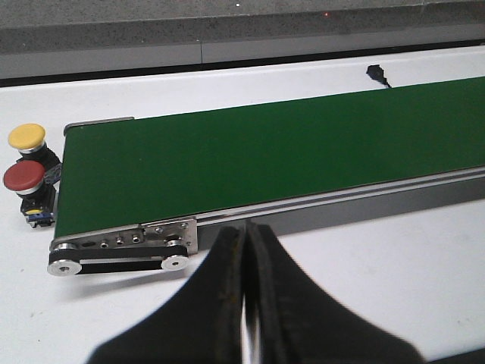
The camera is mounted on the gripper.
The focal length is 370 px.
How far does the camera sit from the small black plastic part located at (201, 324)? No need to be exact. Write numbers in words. sixty-seven millimetres
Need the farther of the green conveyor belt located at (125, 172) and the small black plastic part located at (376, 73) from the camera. the small black plastic part
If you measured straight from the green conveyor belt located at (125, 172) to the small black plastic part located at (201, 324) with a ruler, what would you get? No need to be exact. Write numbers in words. three hundred forty-eight millimetres
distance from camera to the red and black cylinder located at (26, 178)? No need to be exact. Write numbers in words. three hundred seventy-eight millimetres
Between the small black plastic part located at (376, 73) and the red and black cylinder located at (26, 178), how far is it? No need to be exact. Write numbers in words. five hundred thirty-four millimetres
